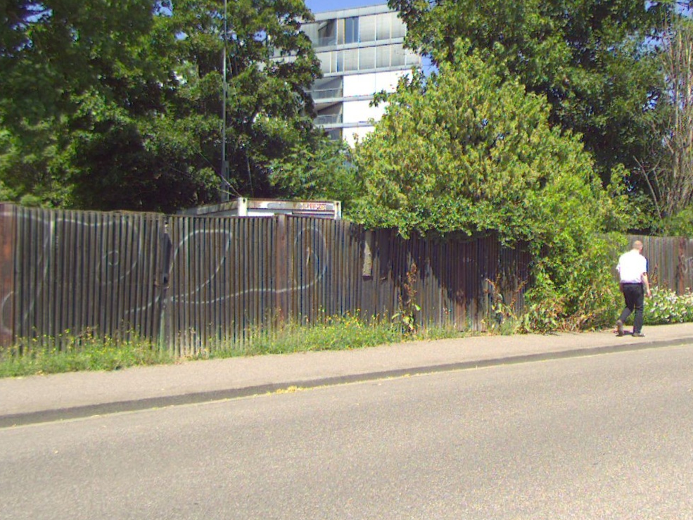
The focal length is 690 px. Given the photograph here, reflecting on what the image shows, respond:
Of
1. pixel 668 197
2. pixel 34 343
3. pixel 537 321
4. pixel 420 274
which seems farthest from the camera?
pixel 668 197

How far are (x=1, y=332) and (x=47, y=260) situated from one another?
1016 millimetres

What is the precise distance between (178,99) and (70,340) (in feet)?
75.5

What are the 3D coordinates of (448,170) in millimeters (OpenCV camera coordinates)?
(2457, -2061, 16505)

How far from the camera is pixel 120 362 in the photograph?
9.12 meters

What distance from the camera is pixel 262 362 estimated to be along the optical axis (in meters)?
9.37

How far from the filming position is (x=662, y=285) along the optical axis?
16.7 metres

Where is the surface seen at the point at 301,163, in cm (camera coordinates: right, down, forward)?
(-190, -395, 2940)

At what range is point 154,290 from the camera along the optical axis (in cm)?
989

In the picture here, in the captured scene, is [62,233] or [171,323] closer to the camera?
[62,233]

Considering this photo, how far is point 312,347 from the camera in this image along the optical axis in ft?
34.9

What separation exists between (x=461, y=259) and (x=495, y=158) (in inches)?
152

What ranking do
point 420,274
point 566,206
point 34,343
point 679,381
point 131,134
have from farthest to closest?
point 131,134 > point 566,206 > point 420,274 > point 34,343 > point 679,381

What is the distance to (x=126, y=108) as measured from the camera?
2821 centimetres

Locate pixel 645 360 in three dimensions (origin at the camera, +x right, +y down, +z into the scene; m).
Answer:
(4.40, 1.42, 10.08)

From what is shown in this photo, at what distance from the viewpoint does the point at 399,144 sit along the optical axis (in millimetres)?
19479

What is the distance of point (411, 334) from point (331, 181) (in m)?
14.6

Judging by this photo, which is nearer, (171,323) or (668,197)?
(171,323)

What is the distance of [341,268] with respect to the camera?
1185cm

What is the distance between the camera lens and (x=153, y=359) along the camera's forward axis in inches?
371

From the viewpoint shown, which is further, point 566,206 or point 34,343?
point 566,206

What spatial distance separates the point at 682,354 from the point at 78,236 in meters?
9.19

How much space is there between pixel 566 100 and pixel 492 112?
3.75 m
